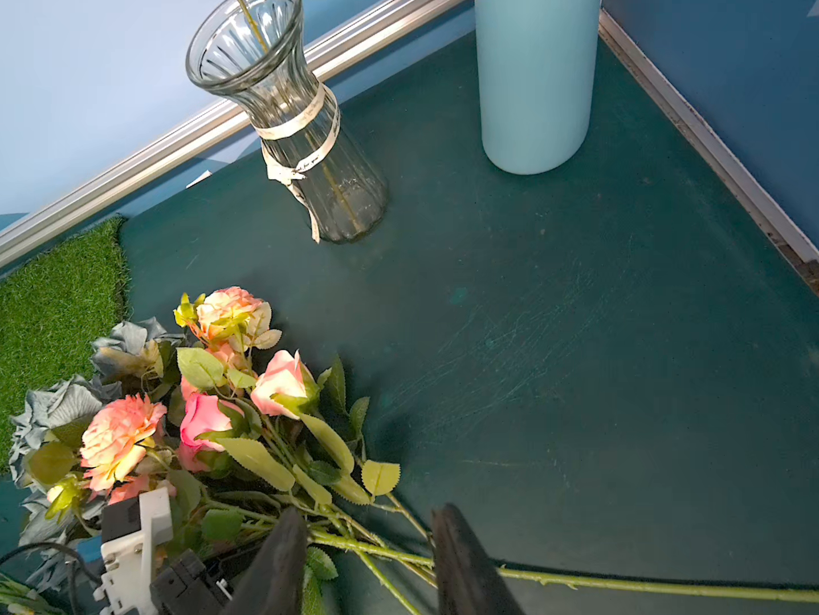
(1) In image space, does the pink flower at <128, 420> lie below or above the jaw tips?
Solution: In the 2D image, the pink flower at <128, 420> is above the jaw tips.
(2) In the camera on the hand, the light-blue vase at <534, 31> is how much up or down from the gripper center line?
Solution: I'd say 13.7 centimeters up.
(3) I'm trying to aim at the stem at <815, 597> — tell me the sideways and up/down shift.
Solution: Jog 27.0 centimeters right and 15.7 centimeters down.
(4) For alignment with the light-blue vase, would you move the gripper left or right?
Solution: Right, as far as I can tell.
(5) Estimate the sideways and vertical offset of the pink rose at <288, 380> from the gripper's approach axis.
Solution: Aligning the claw with the pink rose at <288, 380> in the gripper's frame takes 7.7 centimeters left and 12.5 centimeters down.
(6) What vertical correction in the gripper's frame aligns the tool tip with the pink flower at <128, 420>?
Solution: In gripper coordinates, the vertical correction needed to align with the pink flower at <128, 420> is 13.3 centimeters down.
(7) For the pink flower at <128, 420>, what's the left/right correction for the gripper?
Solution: Probably 20.8 centimeters left.
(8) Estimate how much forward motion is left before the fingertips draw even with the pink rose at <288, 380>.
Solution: The pink rose at <288, 380> is 24.2 centimeters ahead.
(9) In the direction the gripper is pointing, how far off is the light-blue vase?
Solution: Looks like 26.6 centimeters.
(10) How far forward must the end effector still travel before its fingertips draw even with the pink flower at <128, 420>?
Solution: 19.6 centimeters forward.
